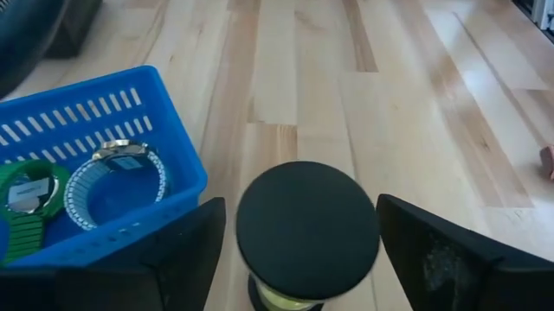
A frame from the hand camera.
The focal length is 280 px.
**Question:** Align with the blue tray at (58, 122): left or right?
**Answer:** Left

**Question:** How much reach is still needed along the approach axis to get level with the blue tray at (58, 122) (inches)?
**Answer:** About 3.3 inches

